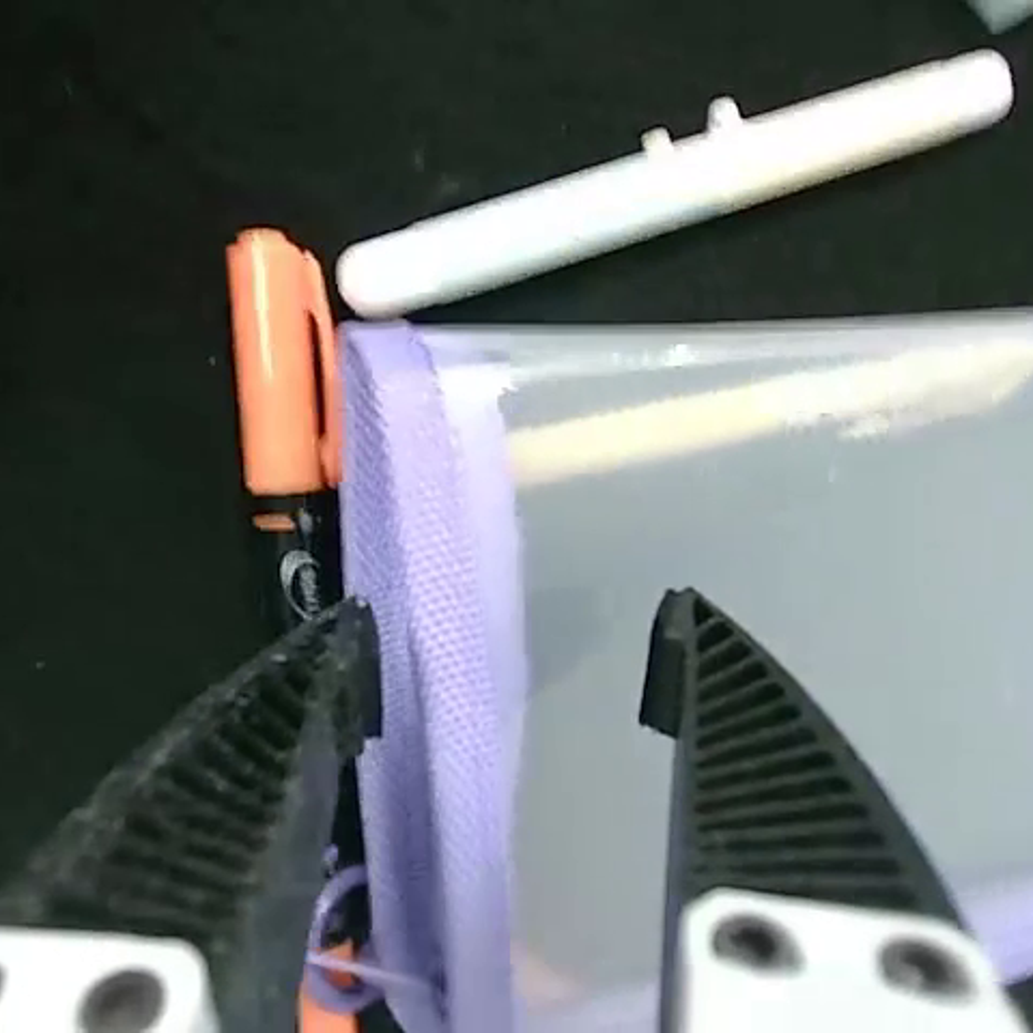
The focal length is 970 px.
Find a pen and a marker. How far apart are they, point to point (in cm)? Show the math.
Pen: pixel (670, 192), depth ≈ 18.2 cm
Marker: pixel (276, 364), depth ≈ 16.5 cm
Offset in the image plane ≈ 7.8 cm
Depth offset = 18.2 - 16.5 = 1.7 cm
Total distance = sqrt(offset in the image plane^2 + depth offset^2) = sqrt(7.8^2 + 1.7^2) = 8.0 cm
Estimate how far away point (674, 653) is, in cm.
12.3
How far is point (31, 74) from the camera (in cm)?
16.3
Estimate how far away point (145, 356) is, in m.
0.167
